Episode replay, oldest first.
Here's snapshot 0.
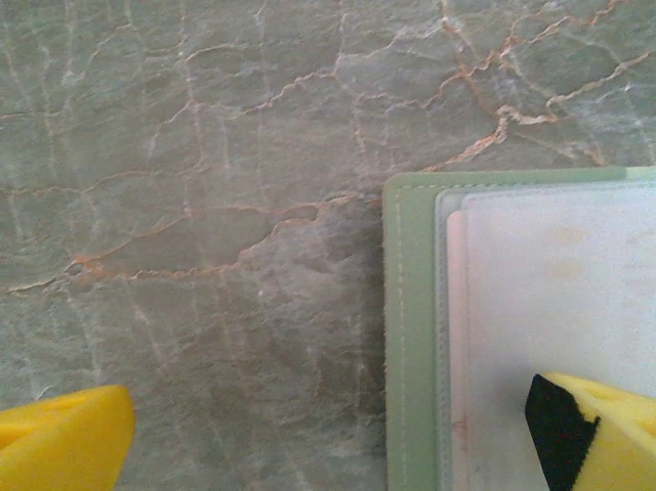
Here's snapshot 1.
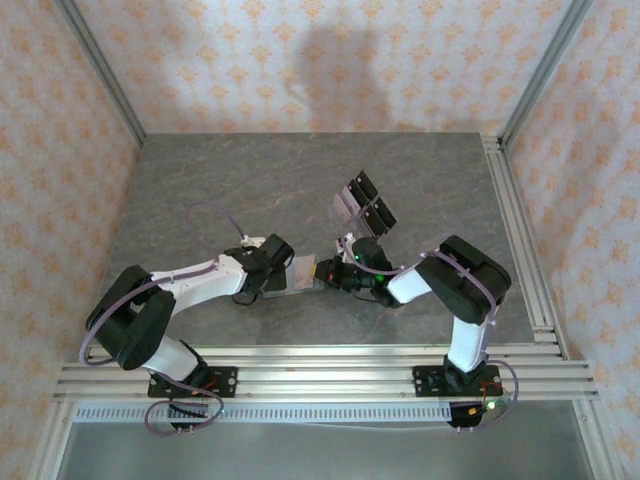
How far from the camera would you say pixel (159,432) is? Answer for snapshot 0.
Roughly 11.7 centimeters
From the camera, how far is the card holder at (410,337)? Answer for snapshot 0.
Roughly 10.7 centimeters
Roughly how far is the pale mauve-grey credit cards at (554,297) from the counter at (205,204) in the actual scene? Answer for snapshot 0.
Roughly 9.2 centimeters
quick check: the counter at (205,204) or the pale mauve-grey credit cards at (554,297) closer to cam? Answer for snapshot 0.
The pale mauve-grey credit cards
